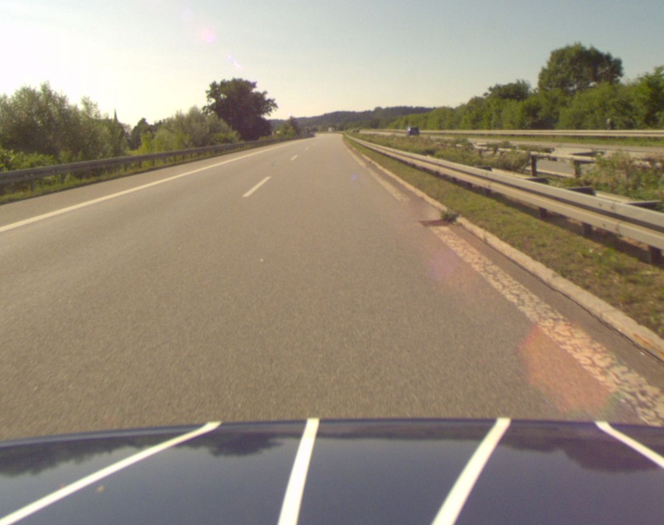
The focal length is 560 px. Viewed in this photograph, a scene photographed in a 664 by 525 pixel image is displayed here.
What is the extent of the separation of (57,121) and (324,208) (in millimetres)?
22832

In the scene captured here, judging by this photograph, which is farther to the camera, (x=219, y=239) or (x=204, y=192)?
(x=204, y=192)

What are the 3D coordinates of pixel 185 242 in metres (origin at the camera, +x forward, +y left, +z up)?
(8.78, 2.29, 0.33)

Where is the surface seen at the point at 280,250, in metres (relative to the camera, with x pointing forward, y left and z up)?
(8.03, 0.75, 0.20)

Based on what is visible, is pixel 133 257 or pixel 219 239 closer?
pixel 133 257

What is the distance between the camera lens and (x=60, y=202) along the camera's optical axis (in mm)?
14456

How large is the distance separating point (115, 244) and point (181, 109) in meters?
53.2

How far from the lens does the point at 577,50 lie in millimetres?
69149

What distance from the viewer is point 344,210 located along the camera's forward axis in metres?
11.8

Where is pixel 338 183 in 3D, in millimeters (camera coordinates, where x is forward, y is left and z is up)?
(17546, -153, 2482)

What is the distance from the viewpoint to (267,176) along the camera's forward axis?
68.2 feet

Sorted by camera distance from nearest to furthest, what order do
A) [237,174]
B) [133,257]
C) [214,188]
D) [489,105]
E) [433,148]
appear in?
[133,257], [214,188], [433,148], [237,174], [489,105]

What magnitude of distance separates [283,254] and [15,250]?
13.9ft

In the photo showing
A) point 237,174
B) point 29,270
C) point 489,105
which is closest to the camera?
point 29,270

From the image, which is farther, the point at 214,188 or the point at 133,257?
the point at 214,188

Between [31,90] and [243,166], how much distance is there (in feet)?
40.7

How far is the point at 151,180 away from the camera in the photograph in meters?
20.4

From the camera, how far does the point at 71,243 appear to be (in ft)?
29.3

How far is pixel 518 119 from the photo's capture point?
5445cm

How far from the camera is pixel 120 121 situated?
36.3 meters

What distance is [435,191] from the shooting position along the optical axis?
13215mm

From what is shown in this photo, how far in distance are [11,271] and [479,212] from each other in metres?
7.21

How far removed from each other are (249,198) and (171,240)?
5.43 m
